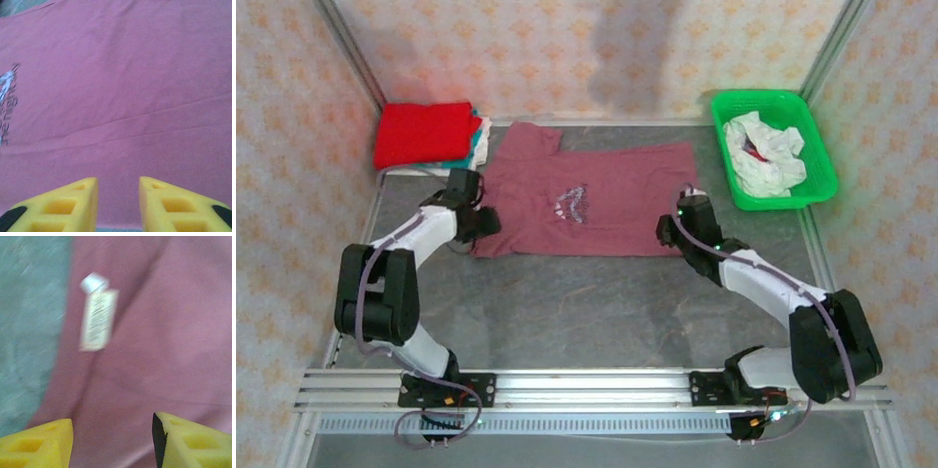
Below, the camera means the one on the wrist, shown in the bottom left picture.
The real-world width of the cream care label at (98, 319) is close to 2cm.
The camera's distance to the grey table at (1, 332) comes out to 12cm.
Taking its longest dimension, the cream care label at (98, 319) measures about 4cm.
